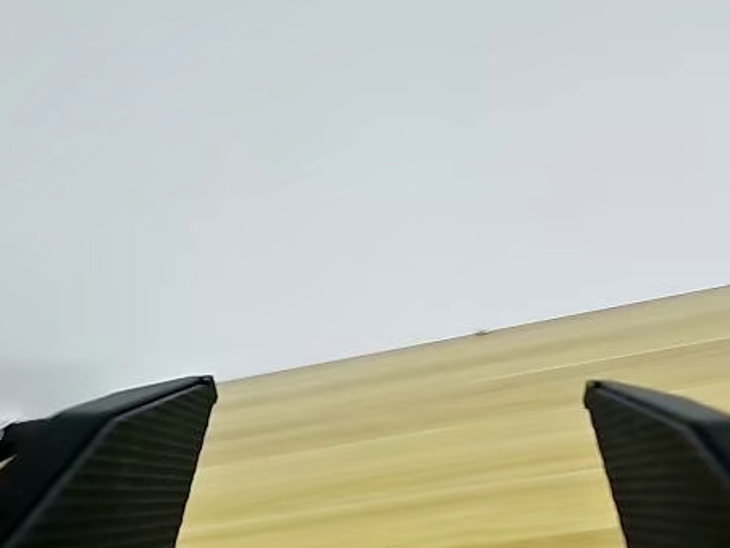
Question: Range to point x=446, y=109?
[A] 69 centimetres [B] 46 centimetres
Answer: [A] 69 centimetres

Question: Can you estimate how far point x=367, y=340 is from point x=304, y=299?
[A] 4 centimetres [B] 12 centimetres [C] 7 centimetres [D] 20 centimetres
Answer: [B] 12 centimetres

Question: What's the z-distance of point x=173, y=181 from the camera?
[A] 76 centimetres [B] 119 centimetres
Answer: [A] 76 centimetres

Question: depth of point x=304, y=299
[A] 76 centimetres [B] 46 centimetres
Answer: [A] 76 centimetres

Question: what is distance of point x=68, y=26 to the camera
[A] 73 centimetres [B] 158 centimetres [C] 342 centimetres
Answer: [A] 73 centimetres

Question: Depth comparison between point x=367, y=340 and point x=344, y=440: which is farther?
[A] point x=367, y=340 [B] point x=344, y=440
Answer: [A] point x=367, y=340

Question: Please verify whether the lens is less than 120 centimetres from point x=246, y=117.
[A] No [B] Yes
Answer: [B] Yes

